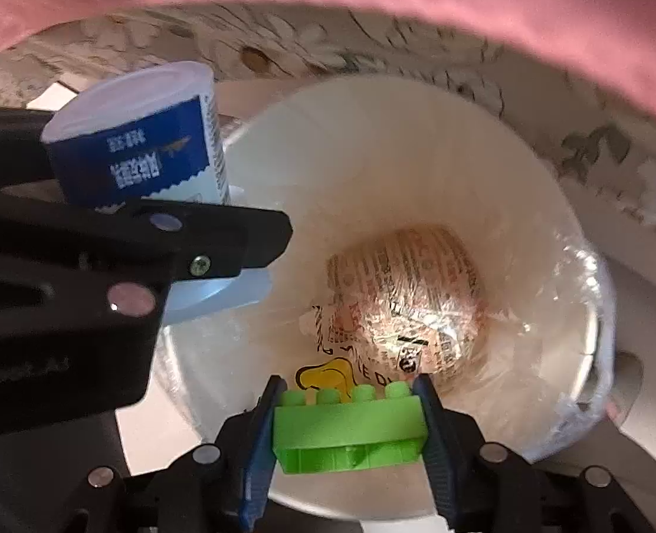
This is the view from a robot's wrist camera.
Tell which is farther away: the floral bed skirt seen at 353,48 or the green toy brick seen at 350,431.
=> the floral bed skirt
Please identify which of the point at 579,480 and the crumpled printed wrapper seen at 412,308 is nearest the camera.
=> the point at 579,480
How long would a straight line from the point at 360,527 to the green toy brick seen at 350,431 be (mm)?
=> 447 mm
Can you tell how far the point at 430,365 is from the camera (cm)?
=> 40.8 cm
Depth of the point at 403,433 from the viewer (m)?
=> 0.091 m
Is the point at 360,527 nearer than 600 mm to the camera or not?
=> yes
